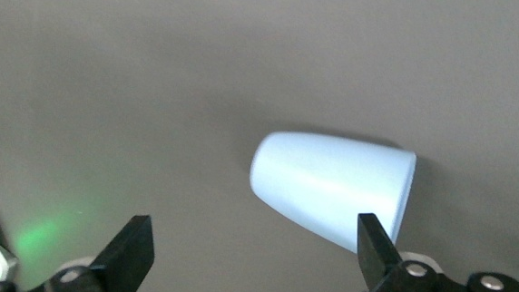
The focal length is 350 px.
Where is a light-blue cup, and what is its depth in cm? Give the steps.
Position in the image: (335, 187)
Edge pixels: (317, 234), (339, 137)
Span in the image = sqrt((339 - 317)^2 + (234 - 137)^2) = 99 px
Physical span: about 6.9 cm
Depth = focal length * physical span / span in the image = 350 * 6.9 / 99 = 24.4 cm
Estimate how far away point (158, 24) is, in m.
0.329
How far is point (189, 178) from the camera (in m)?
0.358
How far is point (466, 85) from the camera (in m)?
0.242
